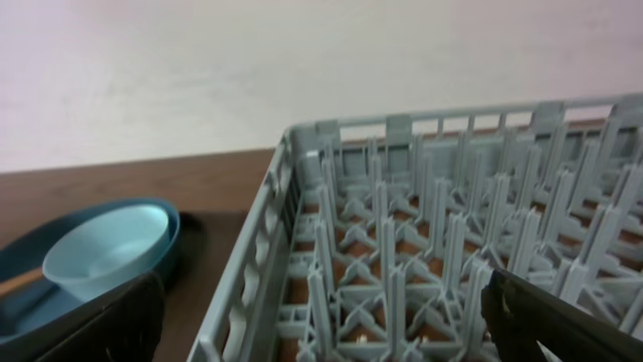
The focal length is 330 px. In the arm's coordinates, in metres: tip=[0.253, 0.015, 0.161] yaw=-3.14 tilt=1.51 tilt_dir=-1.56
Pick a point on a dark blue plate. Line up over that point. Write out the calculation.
Dark blue plate: at (34, 306)
Going straight down, the gripper lands: below the picture
Offset right in the picture ≈ -0.323 m
Offset up in the picture ≈ 0.165 m
Picture right, in the arm's axes = (cos(yaw), sin(yaw)) = (cos(-3.14), sin(-3.14)) = (-1.000, -0.002)
Picture up, in the arm's axes = (-sin(yaw), cos(yaw)) = (0.002, -1.000)
Move = offset right * picture right + offset up * picture up = -0.323 * (-1.000, -0.002) + 0.165 * (0.002, -1.000) = (0.323, -0.164) m
Goal = tip + move = (0.253, 0.015) + (0.323, -0.164) = (0.576, -0.149) m
Distance to move = sqrt(0.323^2 + (-0.164)^2) = 0.362 m
Lined up before moving (within 0.02 m)? 0.362 >= 0.02, so no
